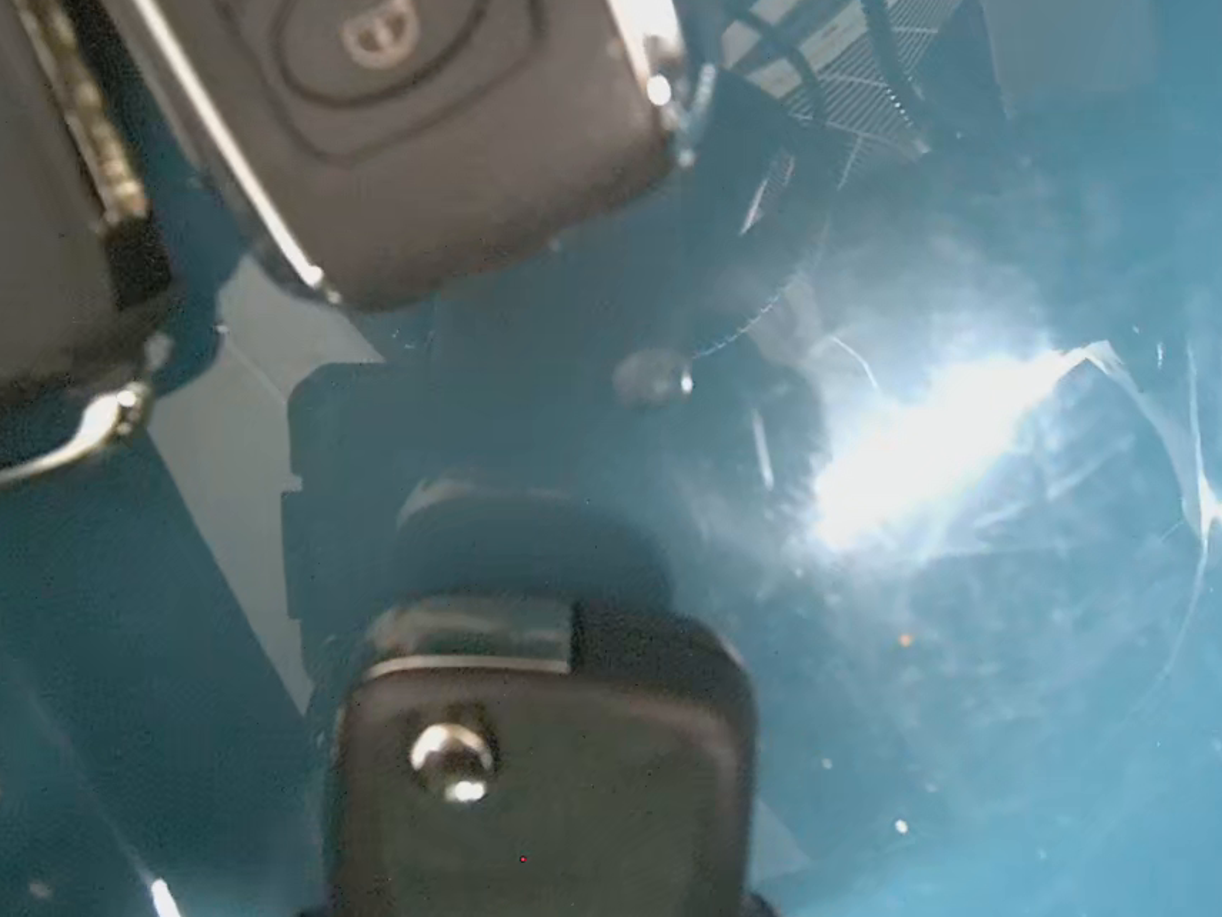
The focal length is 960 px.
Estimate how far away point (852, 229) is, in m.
0.074
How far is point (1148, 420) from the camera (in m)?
0.078
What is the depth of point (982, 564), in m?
0.083
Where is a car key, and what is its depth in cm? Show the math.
Location: (544, 730)
Endpoints: (332, 896), (743, 914)
Apparent size = √((743 − 332)² + (914 − 896)²) = 411 px
Real size ≈ 3.2 cm
Distance from the camera = focal length × real size / apparent size = 960 × 3.2 / 411 = 7.5 cm
